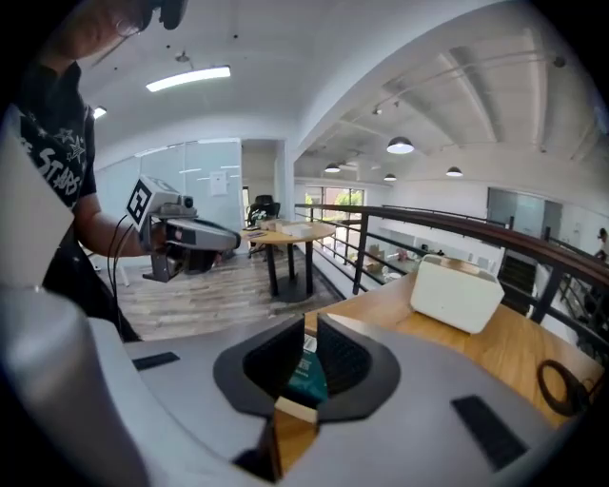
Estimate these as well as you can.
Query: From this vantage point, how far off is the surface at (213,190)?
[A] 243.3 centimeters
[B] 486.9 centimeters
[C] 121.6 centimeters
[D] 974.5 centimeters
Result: [A] 243.3 centimeters
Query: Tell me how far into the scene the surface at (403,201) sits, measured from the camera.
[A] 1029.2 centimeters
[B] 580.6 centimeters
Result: [B] 580.6 centimeters
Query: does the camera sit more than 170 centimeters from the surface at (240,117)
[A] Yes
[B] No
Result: [A] Yes
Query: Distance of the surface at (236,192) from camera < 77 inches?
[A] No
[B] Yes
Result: [A] No
